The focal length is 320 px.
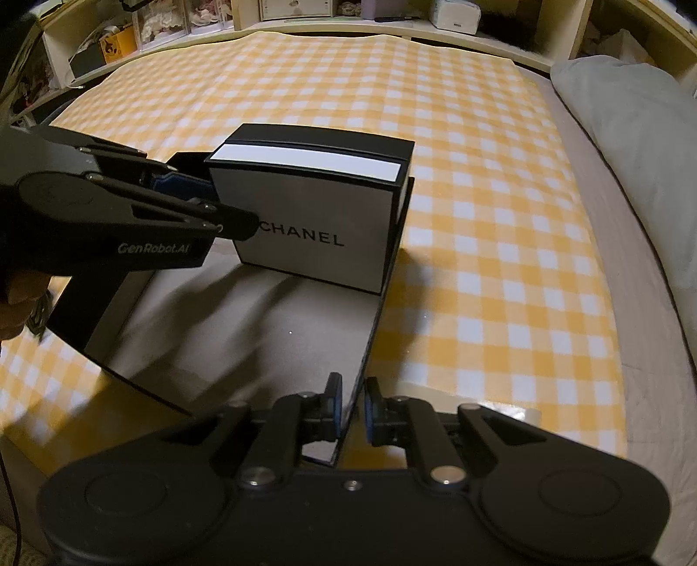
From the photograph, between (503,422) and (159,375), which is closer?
(503,422)

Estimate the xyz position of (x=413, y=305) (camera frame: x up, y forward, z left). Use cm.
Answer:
(-0.3, 22.3, -4.1)

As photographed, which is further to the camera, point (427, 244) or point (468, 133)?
point (468, 133)

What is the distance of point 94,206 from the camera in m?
0.077

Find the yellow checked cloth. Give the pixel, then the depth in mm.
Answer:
(479,183), 289 mm

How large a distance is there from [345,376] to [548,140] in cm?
40.4

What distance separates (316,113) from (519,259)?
287 mm

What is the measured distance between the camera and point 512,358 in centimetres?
20.3

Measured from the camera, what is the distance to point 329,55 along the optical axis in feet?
1.421

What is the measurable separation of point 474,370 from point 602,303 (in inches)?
5.98

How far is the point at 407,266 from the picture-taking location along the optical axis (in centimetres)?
24.0

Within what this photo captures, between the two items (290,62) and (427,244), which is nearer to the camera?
(427,244)

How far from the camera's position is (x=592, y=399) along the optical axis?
0.602 ft

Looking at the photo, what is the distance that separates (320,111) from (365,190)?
0.879 ft

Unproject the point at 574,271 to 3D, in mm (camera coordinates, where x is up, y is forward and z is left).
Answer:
(26, 242, -198)

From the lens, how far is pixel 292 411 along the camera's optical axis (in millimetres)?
84

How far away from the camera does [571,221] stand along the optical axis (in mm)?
269

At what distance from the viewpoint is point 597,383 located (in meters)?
0.190
